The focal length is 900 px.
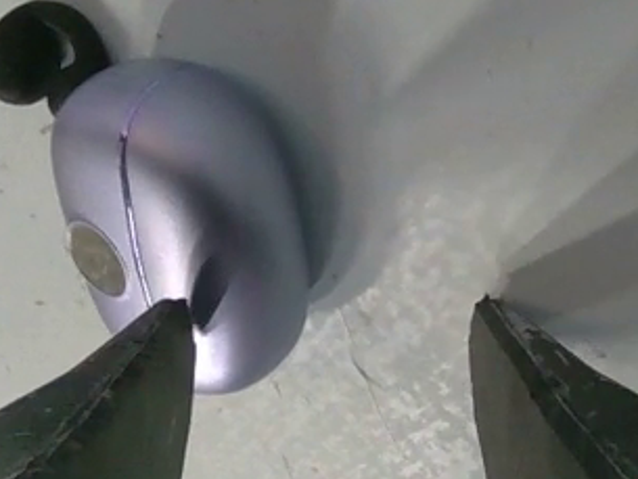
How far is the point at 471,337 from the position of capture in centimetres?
14.5

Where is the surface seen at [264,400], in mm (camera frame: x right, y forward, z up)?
(-12, 203, -36)

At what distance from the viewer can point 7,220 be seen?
23.1 centimetres

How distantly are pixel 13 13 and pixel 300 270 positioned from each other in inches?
2.95

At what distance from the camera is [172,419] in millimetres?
128

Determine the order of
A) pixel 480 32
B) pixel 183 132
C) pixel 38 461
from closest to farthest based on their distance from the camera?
1. pixel 38 461
2. pixel 480 32
3. pixel 183 132

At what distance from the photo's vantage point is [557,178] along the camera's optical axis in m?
0.128

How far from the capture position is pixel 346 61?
0.140 m

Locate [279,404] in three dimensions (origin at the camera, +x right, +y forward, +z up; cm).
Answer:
(-0.9, 20.1, -3.6)

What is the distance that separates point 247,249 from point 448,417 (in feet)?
0.169

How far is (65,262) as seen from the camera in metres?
0.223

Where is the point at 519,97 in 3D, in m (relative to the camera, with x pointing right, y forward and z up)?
(0.028, 0.125, 0.020)

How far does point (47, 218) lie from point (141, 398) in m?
0.124

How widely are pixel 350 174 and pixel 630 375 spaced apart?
5.5 centimetres

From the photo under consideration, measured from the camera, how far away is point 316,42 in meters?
0.141

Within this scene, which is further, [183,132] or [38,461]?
[183,132]

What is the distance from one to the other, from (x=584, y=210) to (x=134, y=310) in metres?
0.082

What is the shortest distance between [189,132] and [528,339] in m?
0.063

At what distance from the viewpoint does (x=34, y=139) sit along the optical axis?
20.3 centimetres

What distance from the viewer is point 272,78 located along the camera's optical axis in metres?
0.151

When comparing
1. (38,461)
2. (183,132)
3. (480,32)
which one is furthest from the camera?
(183,132)

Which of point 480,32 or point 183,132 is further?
point 183,132
